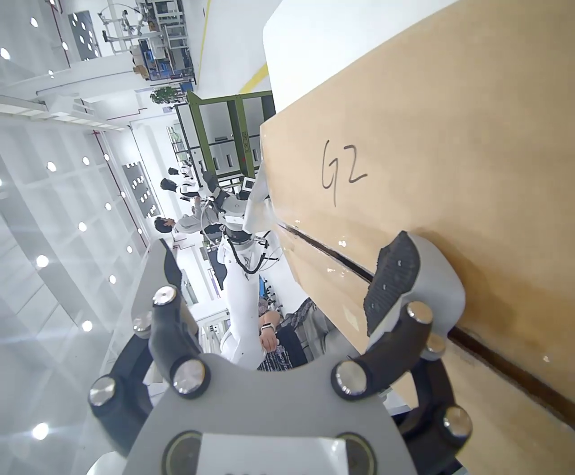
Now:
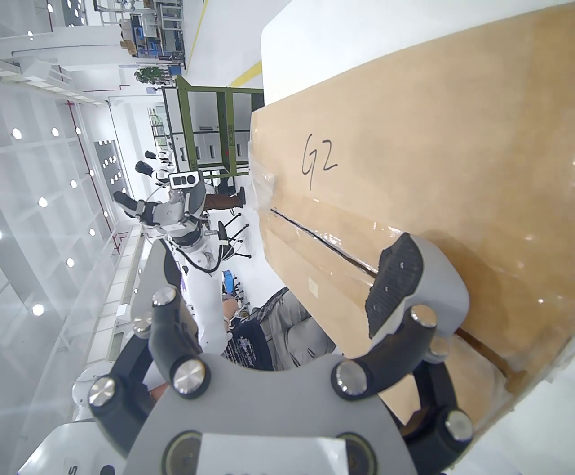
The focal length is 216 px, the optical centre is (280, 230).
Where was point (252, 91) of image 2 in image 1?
[261, 94]
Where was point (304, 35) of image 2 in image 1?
[308, 23]
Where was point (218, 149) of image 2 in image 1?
[234, 157]
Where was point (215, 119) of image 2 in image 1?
[229, 128]
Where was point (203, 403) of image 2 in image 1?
on the gripper
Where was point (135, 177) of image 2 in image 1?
[162, 194]
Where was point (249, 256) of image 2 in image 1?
[277, 259]
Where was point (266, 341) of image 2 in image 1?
[302, 348]
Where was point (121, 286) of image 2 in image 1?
hidden
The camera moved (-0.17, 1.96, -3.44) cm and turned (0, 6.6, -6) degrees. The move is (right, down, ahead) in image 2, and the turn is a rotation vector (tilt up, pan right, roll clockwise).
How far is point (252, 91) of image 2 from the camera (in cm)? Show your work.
Match in image 1: (261, 94)
Lens distortion: small
With the camera's turn undone = (261, 94) rotated by (0, -6.6, 6) degrees = (250, 90)
Parallax in x = 250 - 252 = -2 px, too small to triangulate
Depth ~ 158.7 cm
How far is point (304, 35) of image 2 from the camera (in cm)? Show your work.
Match in image 1: (308, 23)
Lens distortion: too large to triangulate
Depth ~ 39.5 cm
